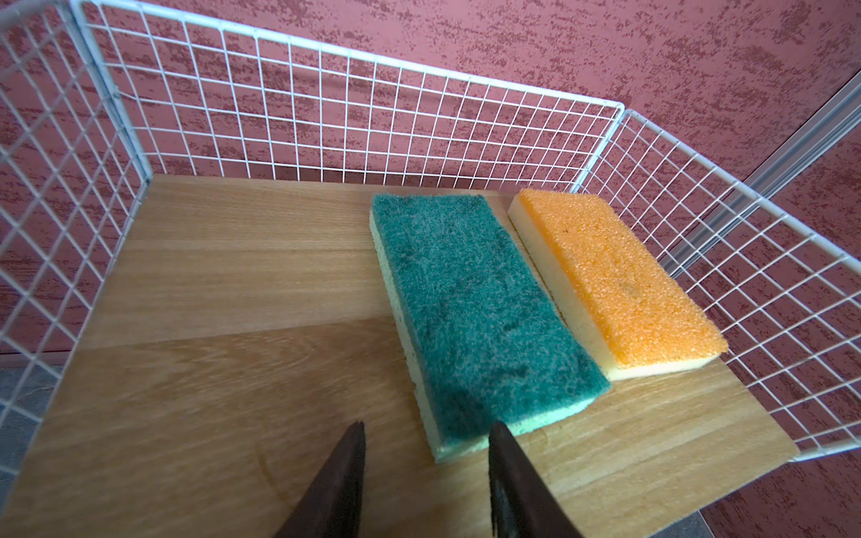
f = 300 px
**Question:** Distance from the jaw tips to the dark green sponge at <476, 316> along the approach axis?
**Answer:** 1.5 in.

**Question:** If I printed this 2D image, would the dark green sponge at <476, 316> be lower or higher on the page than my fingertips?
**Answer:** Higher.

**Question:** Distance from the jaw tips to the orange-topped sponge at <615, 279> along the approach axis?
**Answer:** 3.1 in.

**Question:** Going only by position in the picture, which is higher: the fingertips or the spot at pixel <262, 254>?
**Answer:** The spot at pixel <262, 254>.

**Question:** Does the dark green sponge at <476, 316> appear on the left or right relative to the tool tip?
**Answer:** Right.

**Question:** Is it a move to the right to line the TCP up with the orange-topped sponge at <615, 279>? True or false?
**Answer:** True.

